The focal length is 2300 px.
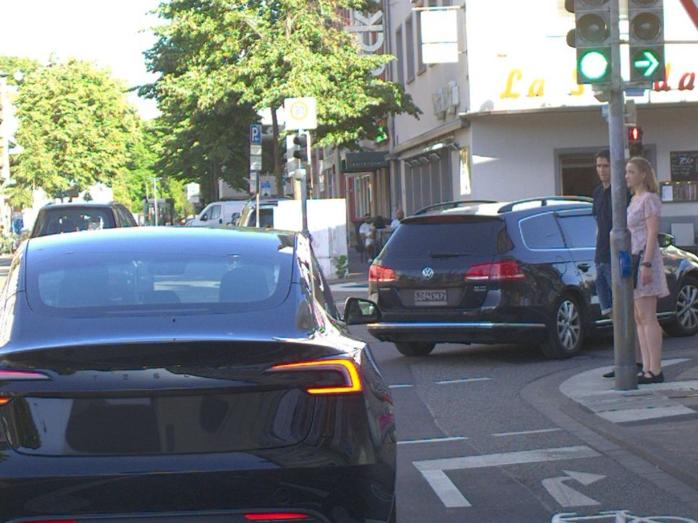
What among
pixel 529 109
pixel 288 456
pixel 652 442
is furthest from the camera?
pixel 529 109

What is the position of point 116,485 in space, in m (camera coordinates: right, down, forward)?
(-0.83, 0.79, 8.16)

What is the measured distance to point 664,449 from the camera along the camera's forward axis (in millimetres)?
13238

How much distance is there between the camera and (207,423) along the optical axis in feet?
27.1

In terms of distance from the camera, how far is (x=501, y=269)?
20153mm

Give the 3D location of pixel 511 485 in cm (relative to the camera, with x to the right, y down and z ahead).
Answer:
(86, 118, 1218)

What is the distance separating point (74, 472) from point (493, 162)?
38407 mm

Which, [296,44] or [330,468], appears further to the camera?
[296,44]

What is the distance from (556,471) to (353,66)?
36852 mm

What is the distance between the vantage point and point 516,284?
2026cm

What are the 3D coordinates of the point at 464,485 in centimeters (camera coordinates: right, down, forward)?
(61, 119, 1228)

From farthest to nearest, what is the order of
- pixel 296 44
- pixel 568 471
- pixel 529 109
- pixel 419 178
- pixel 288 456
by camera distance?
pixel 419 178 > pixel 296 44 > pixel 529 109 > pixel 568 471 > pixel 288 456

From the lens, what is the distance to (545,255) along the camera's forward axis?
67.5 ft

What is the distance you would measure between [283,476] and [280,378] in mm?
407

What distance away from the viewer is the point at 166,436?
8204 mm

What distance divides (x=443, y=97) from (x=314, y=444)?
160 feet

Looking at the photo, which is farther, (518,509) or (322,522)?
(518,509)

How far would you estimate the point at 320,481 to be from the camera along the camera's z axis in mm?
8233

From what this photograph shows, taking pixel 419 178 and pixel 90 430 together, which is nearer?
pixel 90 430

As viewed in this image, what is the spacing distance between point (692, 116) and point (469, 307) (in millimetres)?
26943

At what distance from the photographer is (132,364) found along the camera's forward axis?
8271 mm

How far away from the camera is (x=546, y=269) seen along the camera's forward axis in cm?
2048

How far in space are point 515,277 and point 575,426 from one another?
503 centimetres
